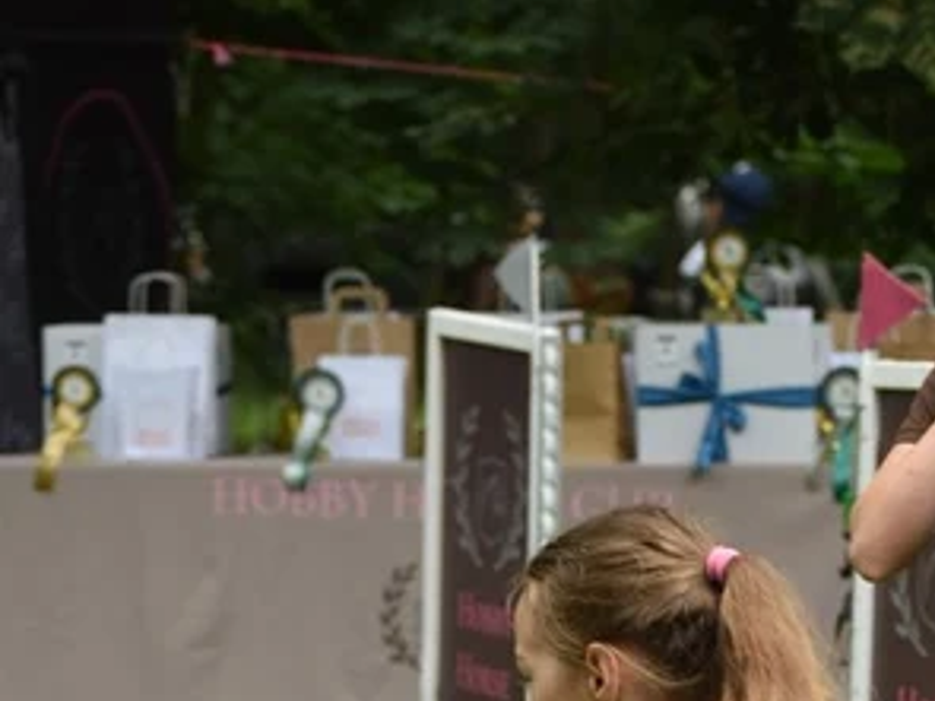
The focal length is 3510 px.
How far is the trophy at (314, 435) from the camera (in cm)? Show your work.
Endpoints: (321, 363), (300, 492)
Actual size ≈ 38.5 cm
Size in the image = √((321 − 300)² + (492 − 363)²) = 131 px
Distance from the camera = focal length × actual size ÷ size in the image = 3510 × 38.5 ÷ 131 = 1031.6 cm
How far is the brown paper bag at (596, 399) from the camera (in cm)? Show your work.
Endpoints: (600, 333), (600, 465)
Actual size ≈ 38.7 cm
Size in the image = 465 − 333 = 132 px
Distance from the camera = focal length × actual size ÷ size in the image = 3510 × 38.7 ÷ 132 = 1029.1 cm
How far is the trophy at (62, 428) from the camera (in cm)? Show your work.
Endpoints: (82, 365), (44, 492)
Actual size ≈ 40.2 cm
Size in the image = √((82 − 44)² + (492 − 365)²) = 133 px
Distance from the camera = focal length × actual size ÷ size in the image = 3510 × 40.2 ÷ 133 = 1060.9 cm
